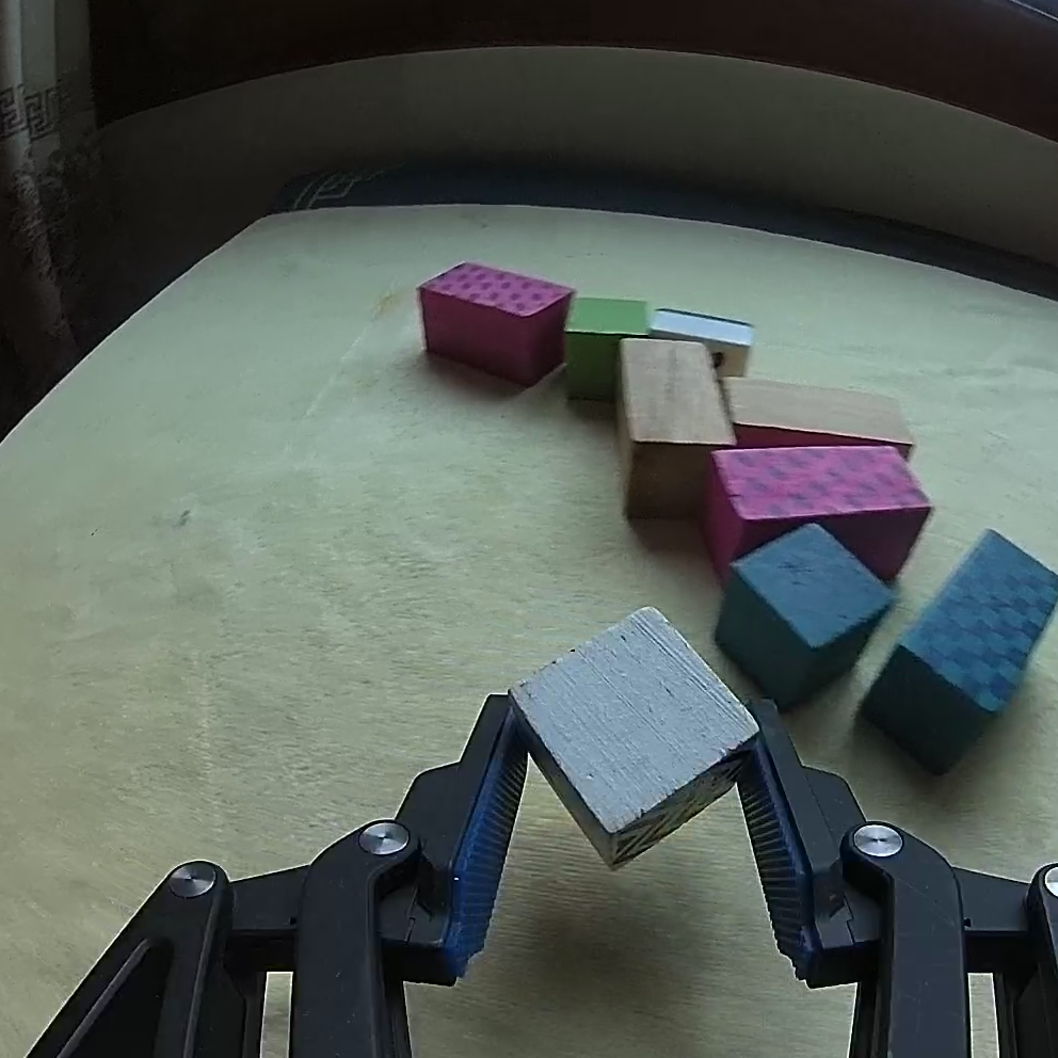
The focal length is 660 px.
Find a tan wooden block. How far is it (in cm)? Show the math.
Location: (675, 419)
Endpoints: (619, 428), (731, 428)
Span in the image = 731 - 619 = 112 px
Actual span ≈ 3.2 cm
Distance = focal length * actual span / span in the image = 660 * 3.2 / 112 = 18.9 cm
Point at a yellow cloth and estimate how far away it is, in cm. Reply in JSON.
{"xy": [237, 588], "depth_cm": 16.7}
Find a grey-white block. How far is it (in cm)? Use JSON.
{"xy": [634, 727], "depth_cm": 9.8}
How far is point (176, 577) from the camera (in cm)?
16.6
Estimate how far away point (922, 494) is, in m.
0.17
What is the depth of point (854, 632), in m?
0.14
